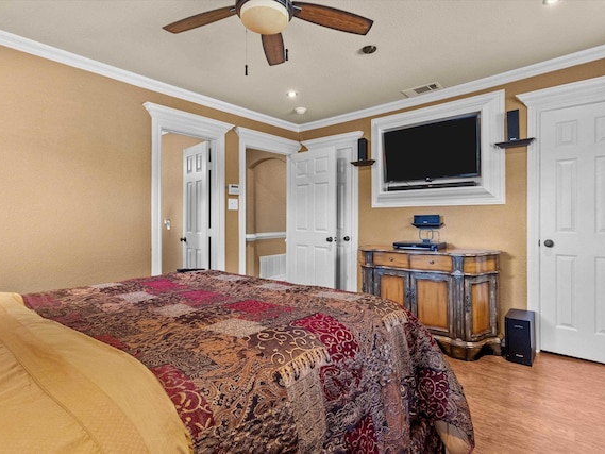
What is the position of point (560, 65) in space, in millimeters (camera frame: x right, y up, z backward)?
(2224, 1390, -2909)

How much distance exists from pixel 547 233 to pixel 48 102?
4.30m

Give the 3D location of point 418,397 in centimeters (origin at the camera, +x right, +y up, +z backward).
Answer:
(51, -75, -151)

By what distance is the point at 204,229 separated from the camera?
4.15m

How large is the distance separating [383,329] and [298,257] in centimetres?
339

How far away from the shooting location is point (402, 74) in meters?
3.20

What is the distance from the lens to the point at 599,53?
2726 millimetres

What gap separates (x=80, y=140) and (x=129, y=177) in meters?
0.47

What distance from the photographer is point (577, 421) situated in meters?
1.95

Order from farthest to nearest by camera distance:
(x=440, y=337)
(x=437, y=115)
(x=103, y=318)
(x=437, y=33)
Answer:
(x=437, y=115) > (x=440, y=337) > (x=437, y=33) > (x=103, y=318)

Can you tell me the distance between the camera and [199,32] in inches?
98.9

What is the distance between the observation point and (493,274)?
3098mm

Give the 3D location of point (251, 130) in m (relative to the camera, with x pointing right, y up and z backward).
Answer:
(-0.63, 1.21, -4.33)

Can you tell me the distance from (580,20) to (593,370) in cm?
259

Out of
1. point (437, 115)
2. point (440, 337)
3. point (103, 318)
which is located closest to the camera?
point (103, 318)

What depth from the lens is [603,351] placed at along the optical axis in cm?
274

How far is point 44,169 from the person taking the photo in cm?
276

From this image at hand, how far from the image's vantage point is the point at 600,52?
2.72m

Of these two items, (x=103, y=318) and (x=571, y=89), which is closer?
(x=103, y=318)

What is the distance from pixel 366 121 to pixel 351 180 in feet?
2.43

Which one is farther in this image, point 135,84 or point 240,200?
point 240,200

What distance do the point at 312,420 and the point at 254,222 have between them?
4.79 m

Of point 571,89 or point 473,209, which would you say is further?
point 473,209
